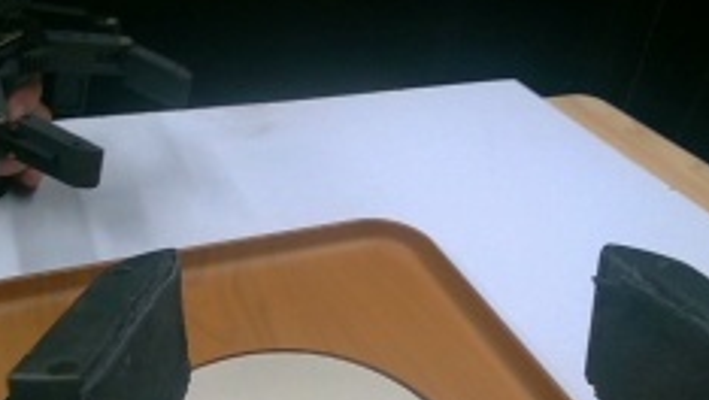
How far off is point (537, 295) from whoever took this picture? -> 0.37 m
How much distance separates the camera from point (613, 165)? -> 0.51 m
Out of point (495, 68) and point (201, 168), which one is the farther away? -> point (495, 68)
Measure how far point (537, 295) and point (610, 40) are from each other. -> 1.19 m
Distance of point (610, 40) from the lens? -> 1.41 m
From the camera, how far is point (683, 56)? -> 1.45 m
